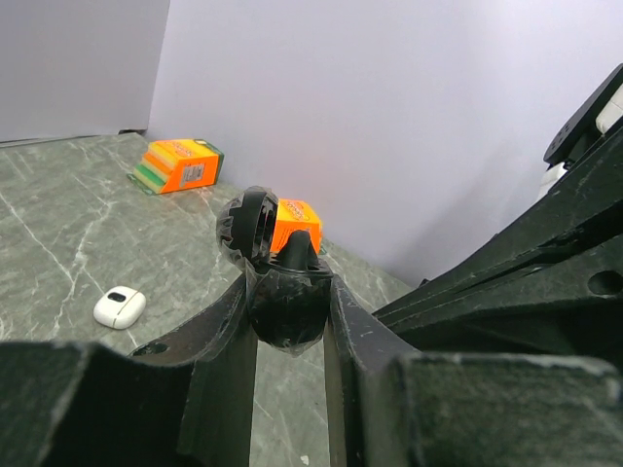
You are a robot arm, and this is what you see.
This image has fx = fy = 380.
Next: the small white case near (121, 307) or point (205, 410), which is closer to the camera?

point (205, 410)

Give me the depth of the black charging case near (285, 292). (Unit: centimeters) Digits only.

10.0

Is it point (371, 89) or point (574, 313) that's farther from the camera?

point (371, 89)

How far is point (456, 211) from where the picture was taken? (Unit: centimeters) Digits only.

69.5

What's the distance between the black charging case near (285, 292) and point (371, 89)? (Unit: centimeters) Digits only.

64.9

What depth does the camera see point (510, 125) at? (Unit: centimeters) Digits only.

61.5

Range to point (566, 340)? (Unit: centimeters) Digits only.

13.5

